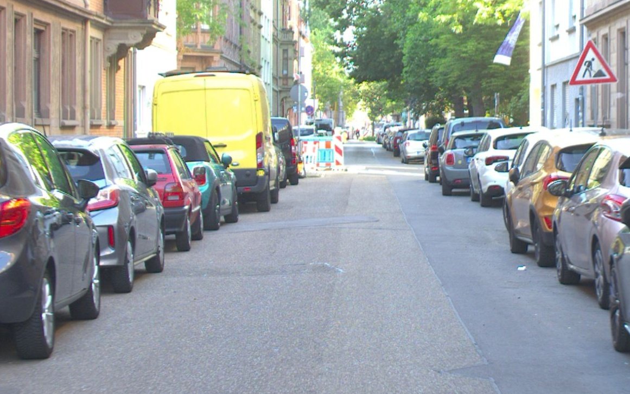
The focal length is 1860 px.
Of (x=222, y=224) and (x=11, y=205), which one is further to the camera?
(x=222, y=224)

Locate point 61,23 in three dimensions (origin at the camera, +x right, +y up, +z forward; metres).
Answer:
(-5.09, 3.45, 37.43)

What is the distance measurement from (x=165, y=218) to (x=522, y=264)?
498 cm

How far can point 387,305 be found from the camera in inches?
651

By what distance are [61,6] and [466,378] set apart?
2649 centimetres

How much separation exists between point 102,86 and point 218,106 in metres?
10.6

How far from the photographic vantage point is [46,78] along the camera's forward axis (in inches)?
1409

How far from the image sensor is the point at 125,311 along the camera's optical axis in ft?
53.6

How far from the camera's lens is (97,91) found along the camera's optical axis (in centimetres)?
4215

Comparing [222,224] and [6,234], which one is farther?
[222,224]

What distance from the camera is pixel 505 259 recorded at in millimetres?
22242

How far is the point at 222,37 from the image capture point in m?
79.5

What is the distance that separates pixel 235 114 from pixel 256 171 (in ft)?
3.52

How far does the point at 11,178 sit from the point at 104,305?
2936 millimetres

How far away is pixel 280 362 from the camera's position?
492 inches

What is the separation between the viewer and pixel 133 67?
158 feet

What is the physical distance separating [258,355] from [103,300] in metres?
2.05

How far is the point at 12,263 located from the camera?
469 inches

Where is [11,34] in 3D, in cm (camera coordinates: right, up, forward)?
(-543, 289, 3341)

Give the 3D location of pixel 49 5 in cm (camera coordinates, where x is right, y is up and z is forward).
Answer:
(-513, 366, 3596)
